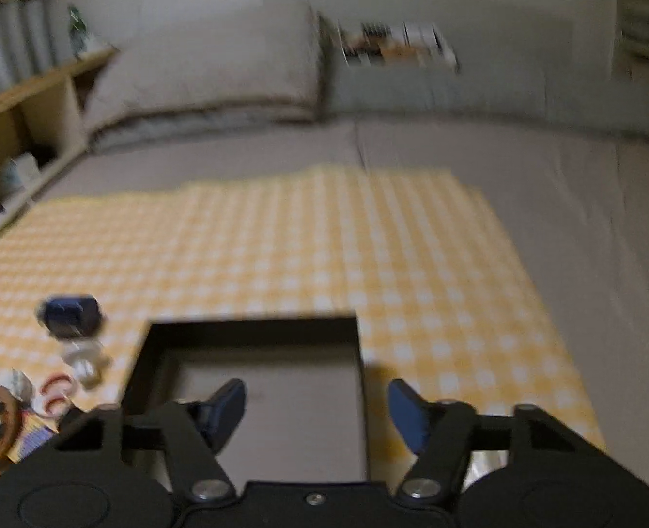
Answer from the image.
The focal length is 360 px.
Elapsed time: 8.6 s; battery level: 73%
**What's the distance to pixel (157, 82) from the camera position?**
The camera is 81.5 centimeters from pixel (157, 82).

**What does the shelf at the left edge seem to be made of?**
Light-coloured wood

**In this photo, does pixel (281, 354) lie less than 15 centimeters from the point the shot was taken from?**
No.

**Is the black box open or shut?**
The black box is open at the top.

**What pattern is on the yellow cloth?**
Yellow and white checks

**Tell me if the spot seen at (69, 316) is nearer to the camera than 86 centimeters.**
Yes.

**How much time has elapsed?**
8.6 s

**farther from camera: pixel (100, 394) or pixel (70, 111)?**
Pixel (70, 111), it's more distant.

